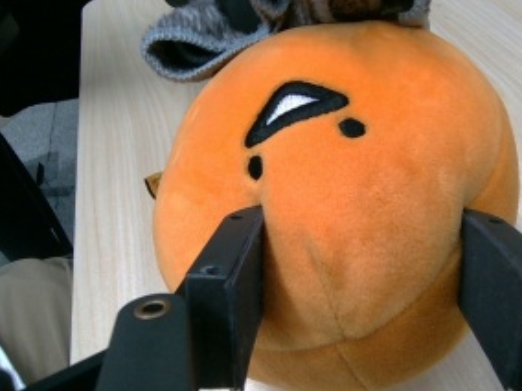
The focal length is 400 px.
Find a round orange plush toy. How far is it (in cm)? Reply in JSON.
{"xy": [344, 131], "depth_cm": 9.2}
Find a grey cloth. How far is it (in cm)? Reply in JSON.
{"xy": [193, 41], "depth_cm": 14.7}
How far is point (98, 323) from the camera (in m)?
0.180
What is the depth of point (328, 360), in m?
0.089
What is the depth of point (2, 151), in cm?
37.9
